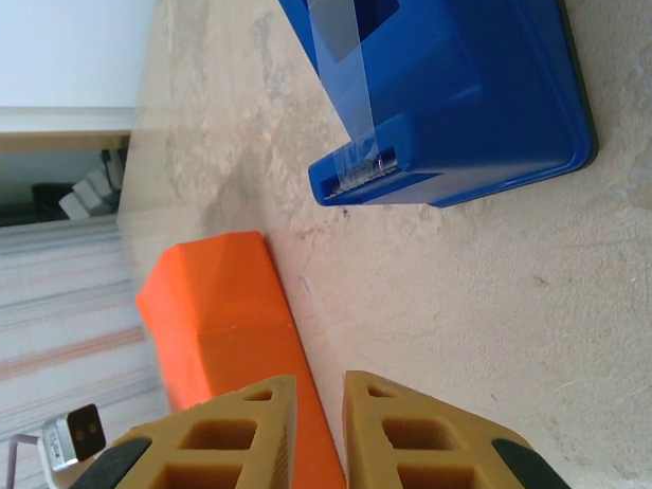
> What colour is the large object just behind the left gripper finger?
It is bright orange.
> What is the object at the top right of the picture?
It is a tape dispenser.
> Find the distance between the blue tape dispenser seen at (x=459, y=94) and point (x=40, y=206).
The distance is about 4136 millimetres.
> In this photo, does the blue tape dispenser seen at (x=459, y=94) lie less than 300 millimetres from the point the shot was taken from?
Yes
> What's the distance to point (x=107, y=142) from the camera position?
754 millimetres or so.
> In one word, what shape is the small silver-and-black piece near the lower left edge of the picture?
Rectangular
